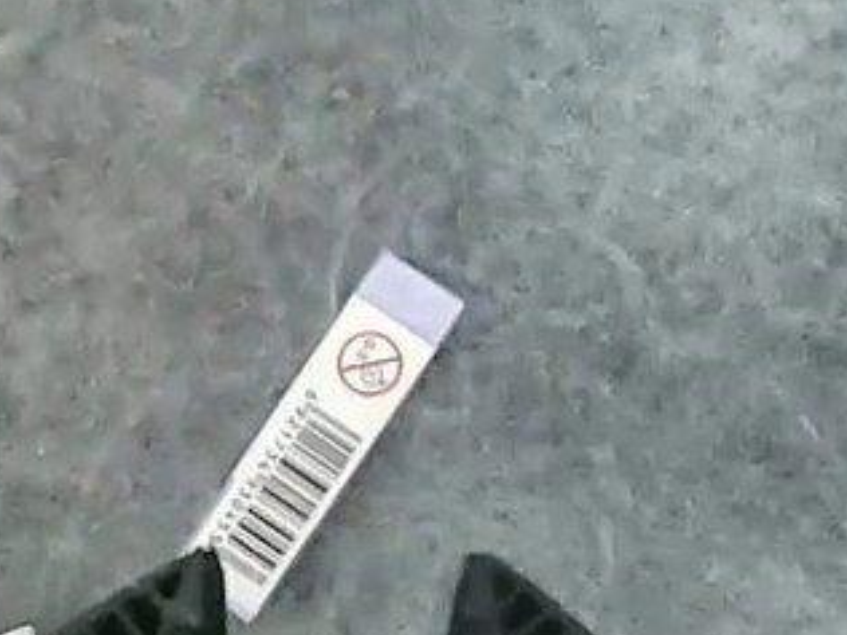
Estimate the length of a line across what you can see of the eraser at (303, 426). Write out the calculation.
True size ≈ 1.8 cm
Edges: (273, 406), (360, 465)
Size in the image = sqrt((360 - 273)^2 + (465 - 406)^2) = 105 px
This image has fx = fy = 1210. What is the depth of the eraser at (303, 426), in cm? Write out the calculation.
Distance from the camera = focal length * true size / size in the image = 1210 * 1.8 / 105 = 20.7 cm
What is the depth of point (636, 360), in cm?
19.7
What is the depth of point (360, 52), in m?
0.209
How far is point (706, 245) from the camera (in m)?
0.198
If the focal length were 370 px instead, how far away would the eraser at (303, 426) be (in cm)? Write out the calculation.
Distance from the camera = focal length * true size / size in the image = 370 * 1.8 / 105 = 6.3 cm
